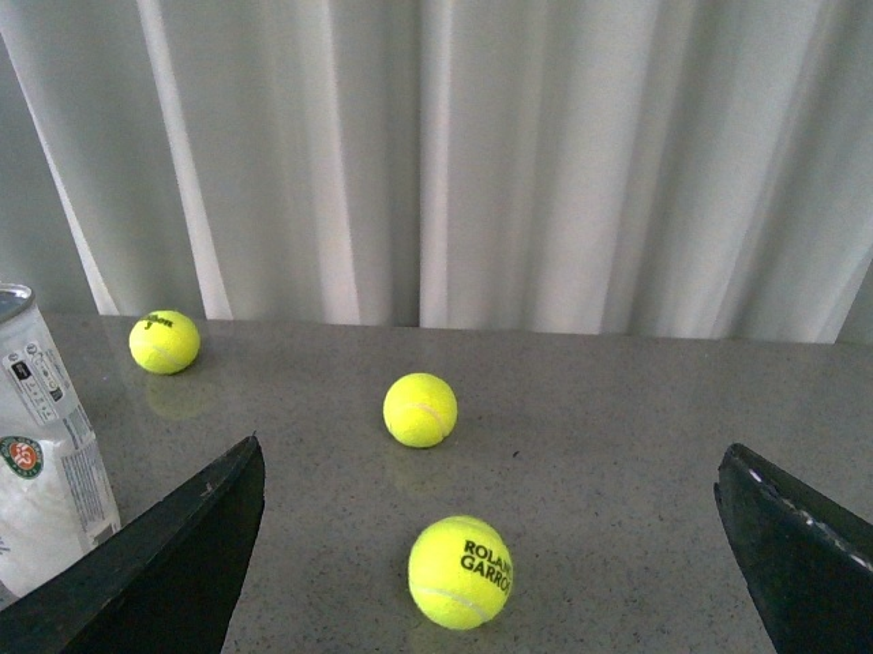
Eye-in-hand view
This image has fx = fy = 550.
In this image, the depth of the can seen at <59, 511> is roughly 31.9 centimetres.
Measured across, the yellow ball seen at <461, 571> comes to 6.5 centimetres.
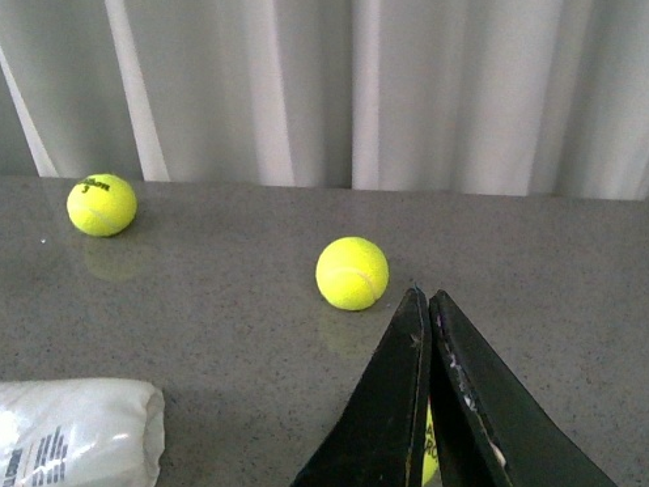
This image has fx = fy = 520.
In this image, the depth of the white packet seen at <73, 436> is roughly 31.1 centimetres.
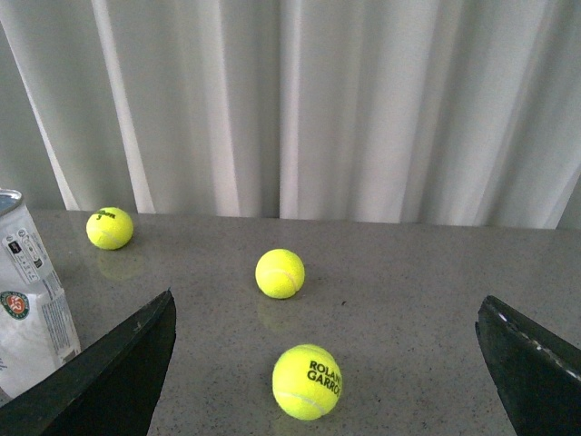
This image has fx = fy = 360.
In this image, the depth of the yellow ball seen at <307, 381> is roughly 32.4 centimetres.
